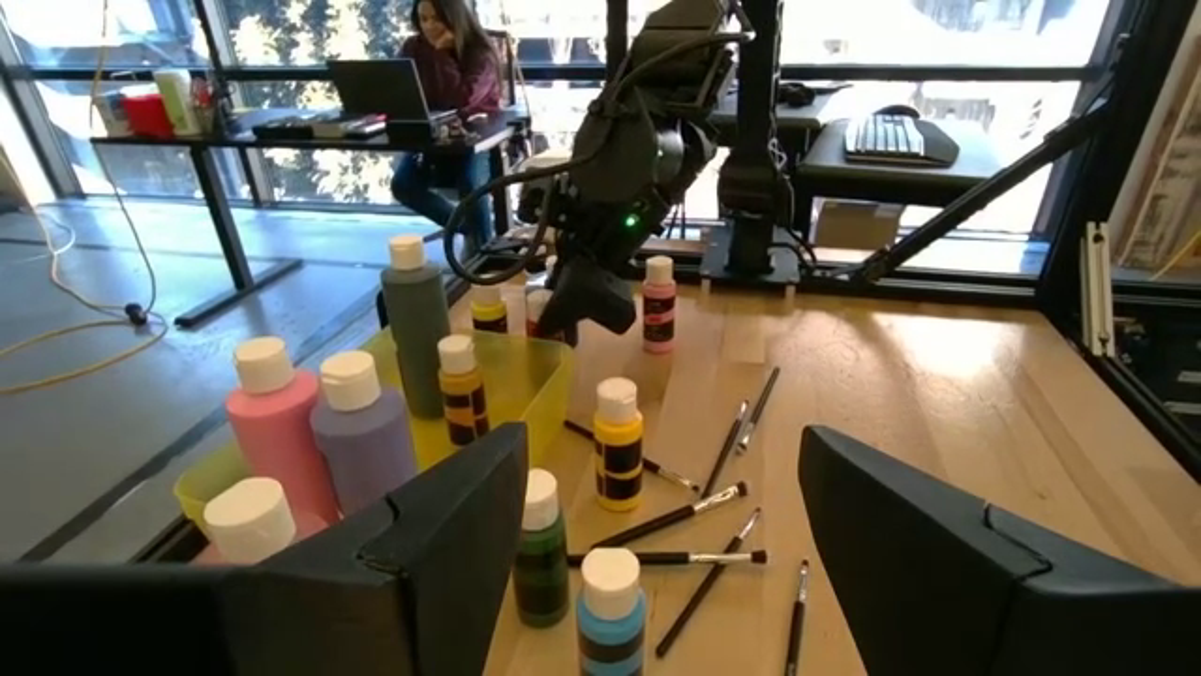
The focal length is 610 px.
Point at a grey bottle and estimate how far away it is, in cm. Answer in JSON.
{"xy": [415, 297], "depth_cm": 49.5}
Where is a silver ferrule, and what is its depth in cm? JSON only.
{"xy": [719, 498], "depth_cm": 45.5}
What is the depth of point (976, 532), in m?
0.067
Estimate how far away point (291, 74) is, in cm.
338.7
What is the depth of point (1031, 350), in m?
0.652
